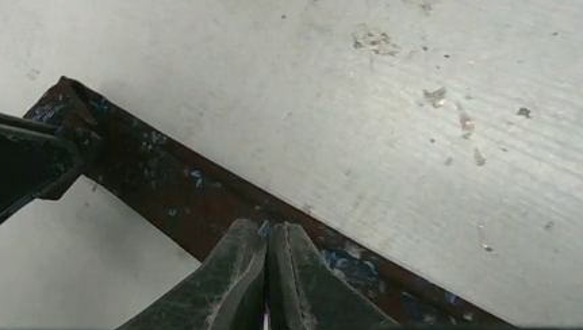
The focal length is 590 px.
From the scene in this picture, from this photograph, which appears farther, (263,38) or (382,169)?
(263,38)

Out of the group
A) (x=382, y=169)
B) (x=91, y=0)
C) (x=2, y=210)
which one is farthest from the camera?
(x=91, y=0)

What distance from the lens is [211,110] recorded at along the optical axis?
270 millimetres

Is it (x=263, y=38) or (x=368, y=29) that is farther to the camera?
(x=263, y=38)

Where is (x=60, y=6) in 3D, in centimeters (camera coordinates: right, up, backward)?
(-13.0, 8.9, -32.5)

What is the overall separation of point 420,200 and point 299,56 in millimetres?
82

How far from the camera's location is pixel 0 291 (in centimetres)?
31.3

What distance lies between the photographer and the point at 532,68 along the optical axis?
0.213 m

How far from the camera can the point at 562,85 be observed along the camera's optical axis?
8.18 inches

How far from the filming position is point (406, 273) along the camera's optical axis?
8.65 inches

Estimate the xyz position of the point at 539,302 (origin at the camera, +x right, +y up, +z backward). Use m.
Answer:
(0.084, -0.046, -0.201)

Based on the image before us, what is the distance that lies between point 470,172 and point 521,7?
64 millimetres

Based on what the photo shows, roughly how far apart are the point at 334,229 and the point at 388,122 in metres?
0.048

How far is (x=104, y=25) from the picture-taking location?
308 millimetres

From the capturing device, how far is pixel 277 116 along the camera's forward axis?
255 millimetres

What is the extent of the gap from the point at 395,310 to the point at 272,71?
0.375ft

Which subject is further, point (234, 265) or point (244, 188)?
point (244, 188)

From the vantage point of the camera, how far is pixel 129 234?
0.918 feet

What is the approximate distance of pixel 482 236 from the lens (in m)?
0.212

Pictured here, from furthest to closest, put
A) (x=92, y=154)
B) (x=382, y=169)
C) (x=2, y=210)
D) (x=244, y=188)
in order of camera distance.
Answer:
(x=92, y=154)
(x=244, y=188)
(x=382, y=169)
(x=2, y=210)

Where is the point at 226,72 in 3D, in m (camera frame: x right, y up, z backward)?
(-0.030, 0.043, -0.270)

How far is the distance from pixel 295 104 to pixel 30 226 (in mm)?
163

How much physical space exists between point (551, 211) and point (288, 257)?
127 millimetres
